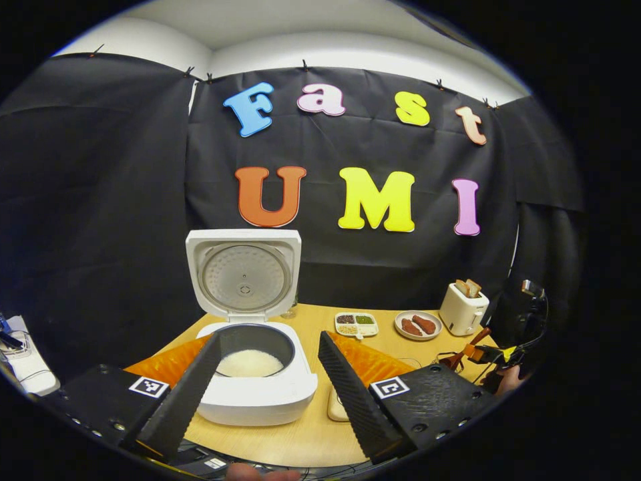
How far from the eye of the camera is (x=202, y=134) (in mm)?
774

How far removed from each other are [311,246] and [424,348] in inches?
23.91

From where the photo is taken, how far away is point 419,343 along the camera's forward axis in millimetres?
543

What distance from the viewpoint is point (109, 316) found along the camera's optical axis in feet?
1.473

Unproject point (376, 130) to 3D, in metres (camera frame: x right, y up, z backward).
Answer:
(0.269, 0.532, -0.793)

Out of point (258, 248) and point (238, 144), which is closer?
point (258, 248)

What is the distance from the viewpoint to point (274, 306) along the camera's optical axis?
1.521 feet

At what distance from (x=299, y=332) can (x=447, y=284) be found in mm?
723

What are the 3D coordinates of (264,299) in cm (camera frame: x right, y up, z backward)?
(-12.1, -15.2, -44.9)

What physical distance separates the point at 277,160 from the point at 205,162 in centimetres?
33.1

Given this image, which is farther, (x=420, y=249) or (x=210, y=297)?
(x=420, y=249)

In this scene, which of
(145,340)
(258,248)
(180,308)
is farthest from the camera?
(180,308)

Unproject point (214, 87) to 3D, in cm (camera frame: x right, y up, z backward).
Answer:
(-49.2, 93.3, -73.6)

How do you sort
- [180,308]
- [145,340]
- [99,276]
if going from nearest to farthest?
[99,276]
[145,340]
[180,308]

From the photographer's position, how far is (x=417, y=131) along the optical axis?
76.7 centimetres

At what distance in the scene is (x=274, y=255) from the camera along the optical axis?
15.78 inches

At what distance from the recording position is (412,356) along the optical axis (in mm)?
482

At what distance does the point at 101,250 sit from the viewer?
17.36 inches

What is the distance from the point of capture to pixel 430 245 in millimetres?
833

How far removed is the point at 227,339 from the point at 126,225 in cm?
61.5

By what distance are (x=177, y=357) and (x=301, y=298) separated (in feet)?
2.726

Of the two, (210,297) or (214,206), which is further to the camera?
(214,206)

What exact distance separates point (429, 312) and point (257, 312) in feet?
2.181
